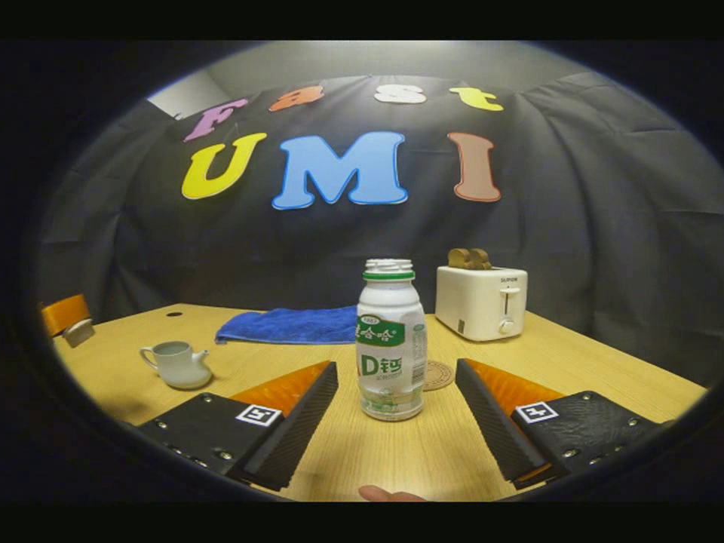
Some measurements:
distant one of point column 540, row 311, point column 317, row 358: Point column 540, row 311.
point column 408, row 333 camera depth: 15.6 cm.
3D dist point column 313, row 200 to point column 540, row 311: 77.8 cm.
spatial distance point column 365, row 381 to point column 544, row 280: 66.6 cm.
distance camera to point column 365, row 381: 17.3 cm.
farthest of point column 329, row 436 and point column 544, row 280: Point column 544, row 280.
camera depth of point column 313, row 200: 57.3 cm.
